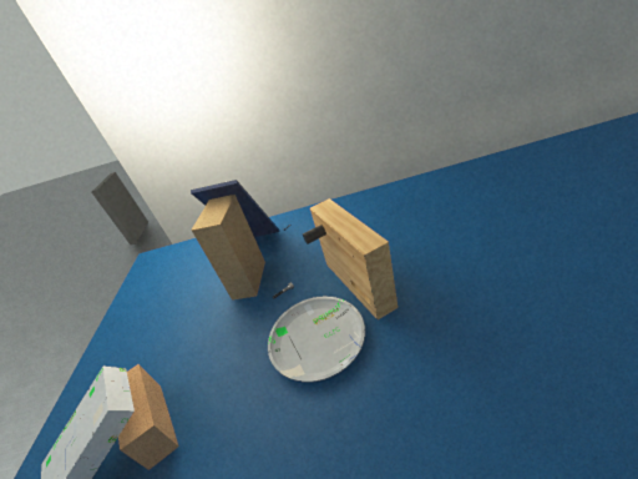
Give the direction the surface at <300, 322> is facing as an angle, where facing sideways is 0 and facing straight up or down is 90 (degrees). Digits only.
89
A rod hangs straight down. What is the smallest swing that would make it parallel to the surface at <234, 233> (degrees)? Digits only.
0
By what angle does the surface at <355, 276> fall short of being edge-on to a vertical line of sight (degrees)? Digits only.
1
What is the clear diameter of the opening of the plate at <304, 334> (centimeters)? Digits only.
13.7
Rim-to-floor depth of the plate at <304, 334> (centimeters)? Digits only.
1.0
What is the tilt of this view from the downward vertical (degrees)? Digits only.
55
